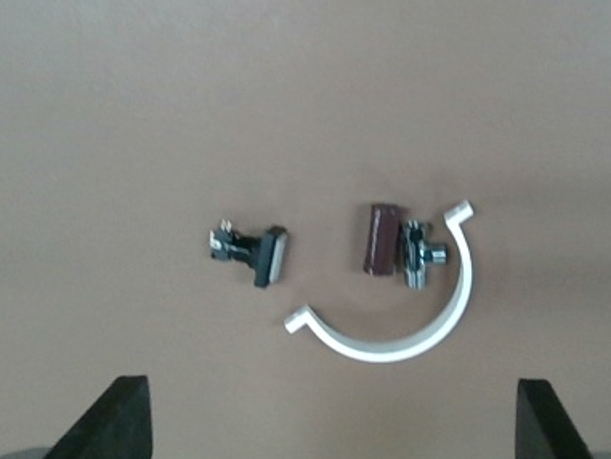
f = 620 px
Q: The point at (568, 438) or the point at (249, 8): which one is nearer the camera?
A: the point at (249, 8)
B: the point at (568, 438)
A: B
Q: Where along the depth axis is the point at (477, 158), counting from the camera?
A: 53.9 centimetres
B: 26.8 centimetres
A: A
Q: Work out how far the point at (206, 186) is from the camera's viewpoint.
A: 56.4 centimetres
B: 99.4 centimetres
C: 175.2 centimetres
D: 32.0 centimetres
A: A
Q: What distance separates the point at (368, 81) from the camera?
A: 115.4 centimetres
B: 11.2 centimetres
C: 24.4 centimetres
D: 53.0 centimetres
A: D
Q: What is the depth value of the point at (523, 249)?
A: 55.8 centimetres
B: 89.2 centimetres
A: A
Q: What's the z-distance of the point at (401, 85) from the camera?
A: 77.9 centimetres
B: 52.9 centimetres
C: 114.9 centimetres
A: B
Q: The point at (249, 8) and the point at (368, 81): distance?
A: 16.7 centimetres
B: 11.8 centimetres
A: B
